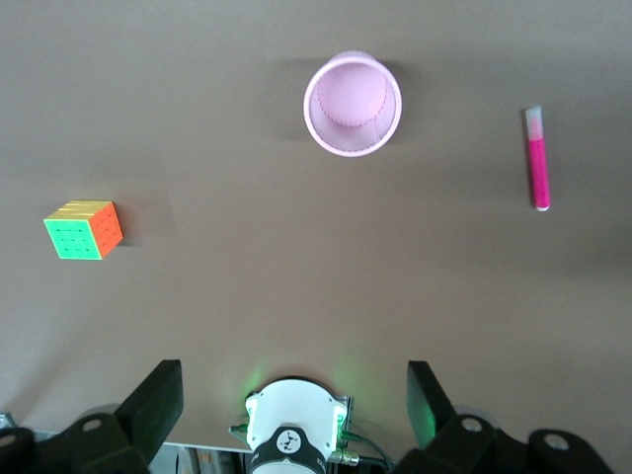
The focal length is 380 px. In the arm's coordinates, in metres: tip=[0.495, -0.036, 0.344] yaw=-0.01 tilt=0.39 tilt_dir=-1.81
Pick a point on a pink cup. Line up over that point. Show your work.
Pink cup: pixel (354, 104)
Where the gripper would land: (334, 164)
Gap right in the image ~ 0.022 m
Gap up in the image ~ 0.073 m
Image right, in the arm's axes = (cos(yaw), sin(yaw)) = (cos(-0.01), sin(-0.01)) = (1.000, -0.010)
Image up, in the arm's axes = (-sin(yaw), cos(yaw)) = (0.010, 1.000)
Move = gap right * image right + gap up * image up = 0.022 * (1.000, -0.010) + 0.073 * (0.010, 1.000) = (0.023, 0.073) m
Goal = tip + move = (0.495, -0.036) + (0.023, 0.073) = (0.518, 0.037) m
Distance to move = sqrt(0.023**2 + 0.073**2) = 0.077 m
Lined up before the move (within 0.02 m)? 0.077 >= 0.02, so no
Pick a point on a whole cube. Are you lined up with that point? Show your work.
Whole cube: pixel (84, 228)
Where the gripper would land: (334, 164)
Gap right in the image ~ -0.317 m
Gap up in the image ~ -0.067 m
Image right, in the arm's axes = (cos(yaw), sin(yaw)) = (cos(-0.01), sin(-0.01)) = (1.000, -0.010)
Image up, in the arm's axes = (-sin(yaw), cos(yaw)) = (0.010, 1.000)
Move = gap right * image right + gap up * image up = -0.317 * (1.000, -0.010) + (-0.067) * (0.010, 1.000) = (-0.318, -0.064) m
Goal = tip + move = (0.495, -0.036) + (-0.318, -0.064) = (0.177, -0.100) m
Distance to move = sqrt((-0.318)**2 + (-0.064)**2) = 0.324 m
Lined up (within 0.02 m)? 0.324 >= 0.02, so no
